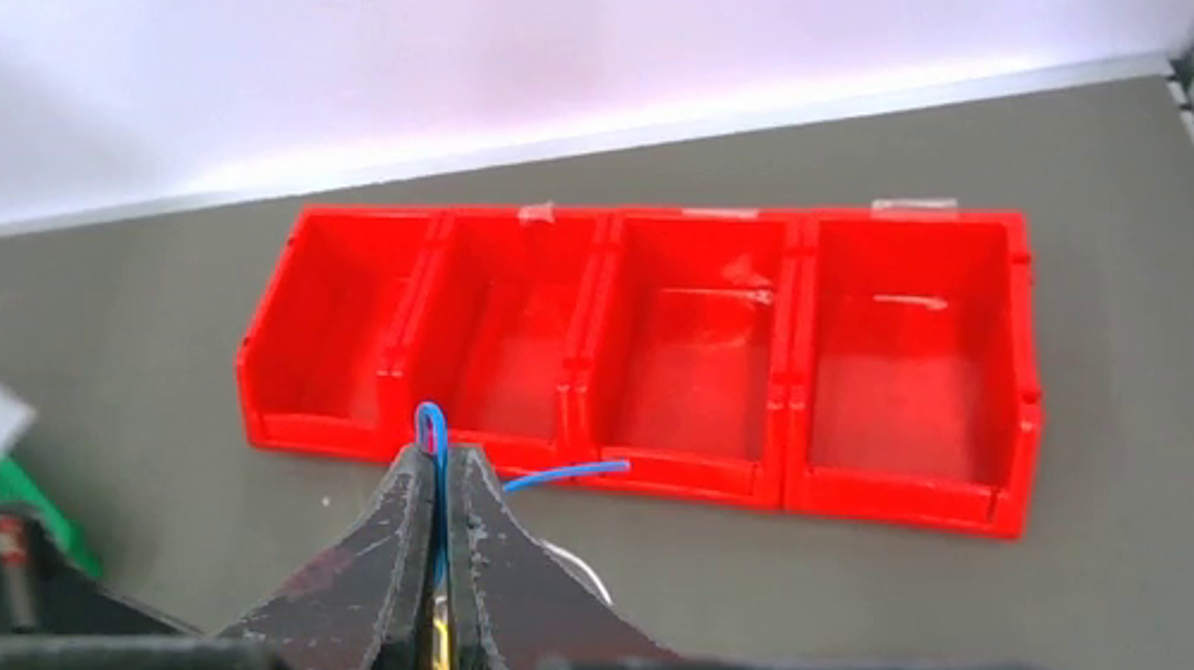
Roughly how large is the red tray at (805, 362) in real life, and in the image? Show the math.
True size ≈ 48.2 cm
Edges: (270, 285), (1035, 379)
Size in pixels = √((1035 - 270)² + (379 - 285)²) = 771 px
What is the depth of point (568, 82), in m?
0.758
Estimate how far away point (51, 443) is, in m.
0.766
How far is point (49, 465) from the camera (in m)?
0.753
